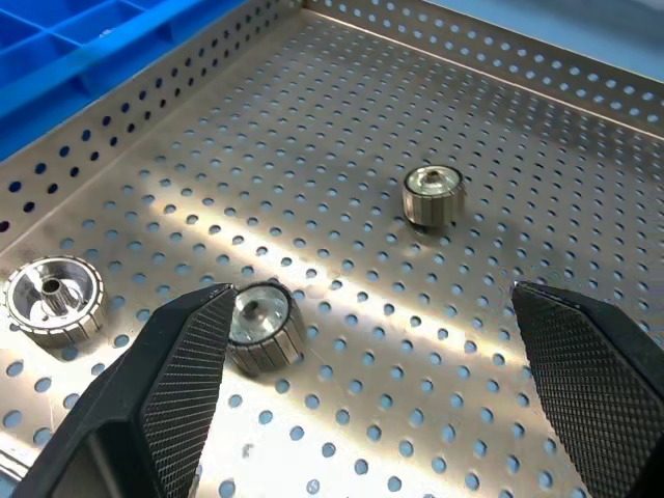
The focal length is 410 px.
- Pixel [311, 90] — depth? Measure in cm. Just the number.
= 34.5
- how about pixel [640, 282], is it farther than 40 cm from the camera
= No.
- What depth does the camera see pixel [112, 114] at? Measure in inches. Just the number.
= 9.8
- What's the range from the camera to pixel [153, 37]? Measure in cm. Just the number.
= 27.7
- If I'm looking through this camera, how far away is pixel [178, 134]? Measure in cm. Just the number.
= 29.0
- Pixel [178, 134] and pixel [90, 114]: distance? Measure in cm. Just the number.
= 6.4
